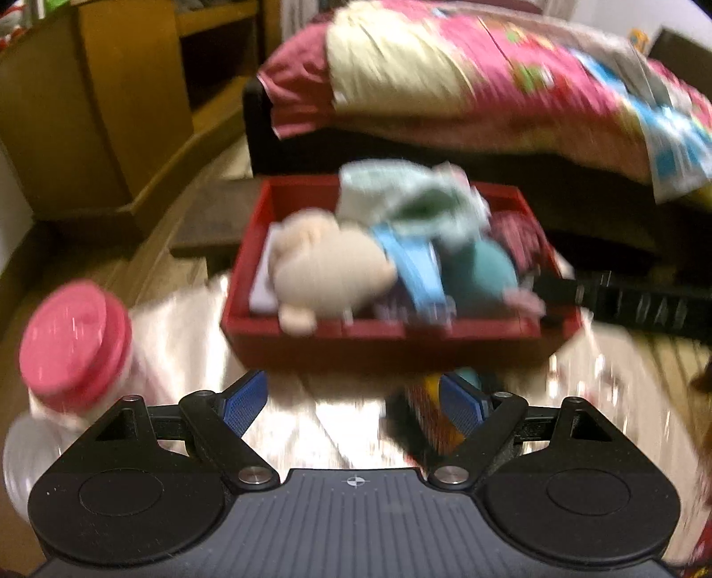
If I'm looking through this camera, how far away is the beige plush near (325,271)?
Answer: around 21.7cm
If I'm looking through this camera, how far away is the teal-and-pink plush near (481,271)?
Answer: around 25.1cm
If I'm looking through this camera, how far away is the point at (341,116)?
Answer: around 40.8cm
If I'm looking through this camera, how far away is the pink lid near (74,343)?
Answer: around 12.7cm
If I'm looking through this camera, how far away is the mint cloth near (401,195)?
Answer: around 23.7cm
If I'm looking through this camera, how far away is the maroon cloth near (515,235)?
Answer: around 27.8cm
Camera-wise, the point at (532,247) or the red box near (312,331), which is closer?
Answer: the red box near (312,331)
